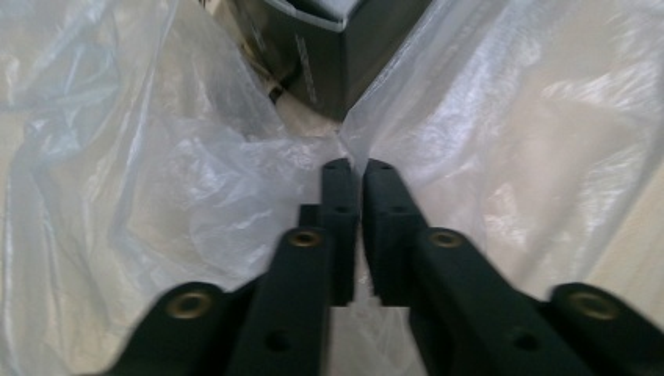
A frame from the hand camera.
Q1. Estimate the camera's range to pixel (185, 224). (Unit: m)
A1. 0.113 m

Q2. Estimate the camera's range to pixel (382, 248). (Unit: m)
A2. 0.079 m

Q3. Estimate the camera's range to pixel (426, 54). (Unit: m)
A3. 0.117 m

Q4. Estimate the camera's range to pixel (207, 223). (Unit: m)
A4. 0.112 m

